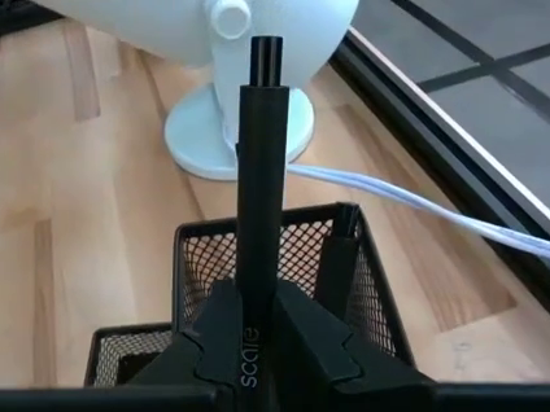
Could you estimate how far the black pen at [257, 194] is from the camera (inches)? 3.5
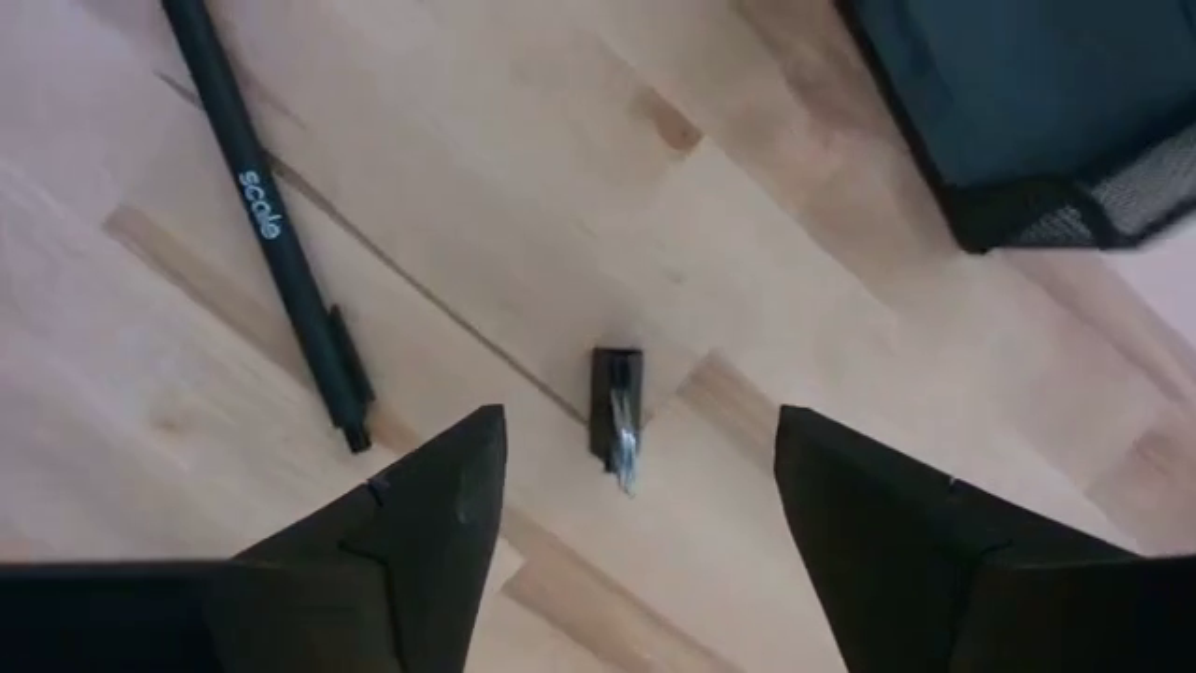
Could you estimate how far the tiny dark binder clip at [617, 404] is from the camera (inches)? 6.9
